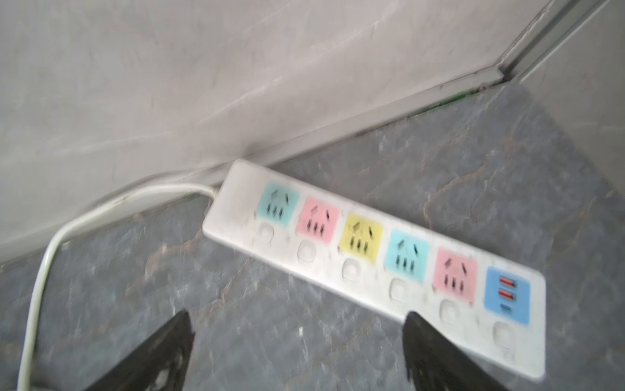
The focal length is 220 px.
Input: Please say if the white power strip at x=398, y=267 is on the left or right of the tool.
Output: right
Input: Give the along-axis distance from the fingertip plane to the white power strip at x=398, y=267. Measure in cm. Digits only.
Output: 8.6
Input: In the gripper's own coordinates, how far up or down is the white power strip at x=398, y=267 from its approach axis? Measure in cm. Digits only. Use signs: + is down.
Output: 5.3
